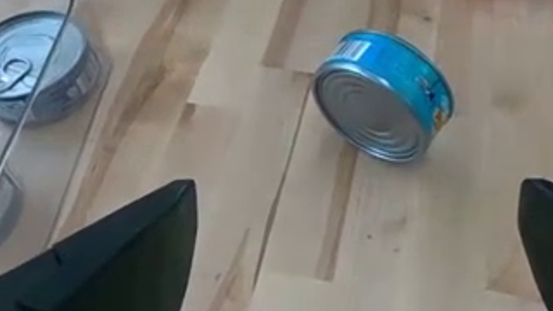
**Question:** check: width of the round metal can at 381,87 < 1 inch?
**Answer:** No.

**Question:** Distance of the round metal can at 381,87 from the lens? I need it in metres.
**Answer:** 0.314

